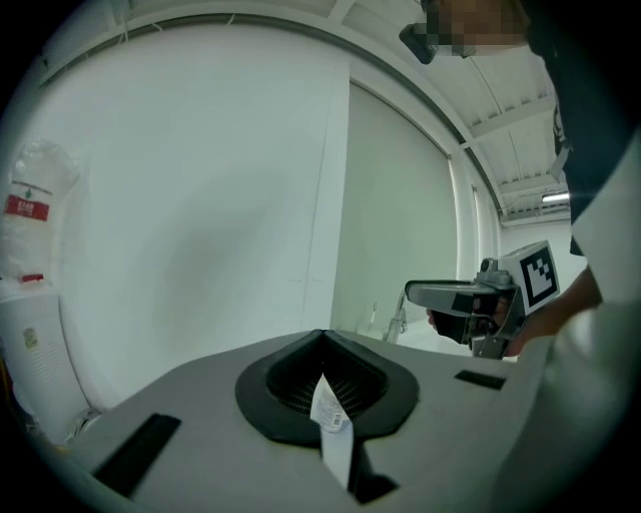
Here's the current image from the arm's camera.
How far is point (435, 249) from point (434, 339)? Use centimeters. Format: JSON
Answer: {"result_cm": 70.6}
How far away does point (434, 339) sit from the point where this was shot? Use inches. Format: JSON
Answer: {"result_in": 22.7}
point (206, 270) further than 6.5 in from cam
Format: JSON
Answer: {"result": true}
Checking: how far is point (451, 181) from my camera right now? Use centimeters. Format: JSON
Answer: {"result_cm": 132.6}
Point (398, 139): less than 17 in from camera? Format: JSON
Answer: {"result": false}
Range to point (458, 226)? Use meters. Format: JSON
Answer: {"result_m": 1.266}
